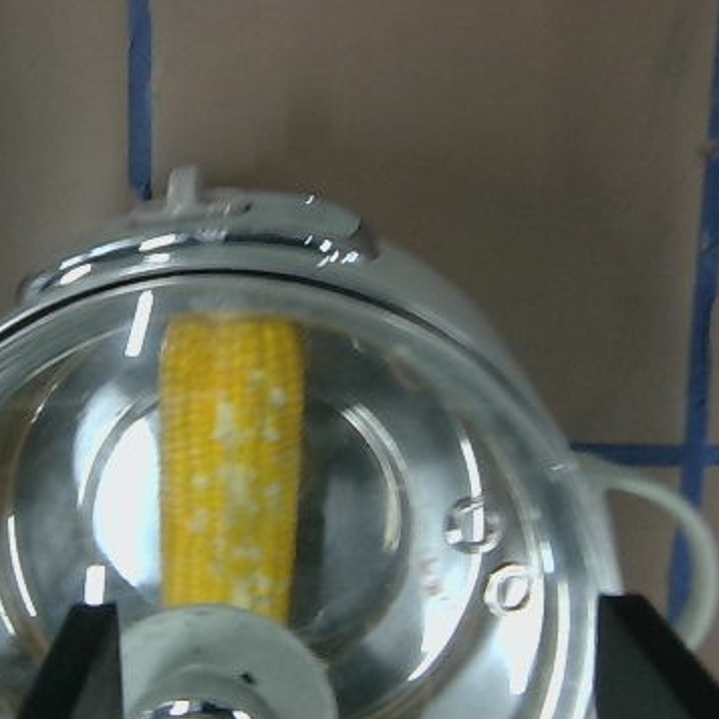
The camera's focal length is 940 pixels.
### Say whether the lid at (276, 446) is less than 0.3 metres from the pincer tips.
Yes

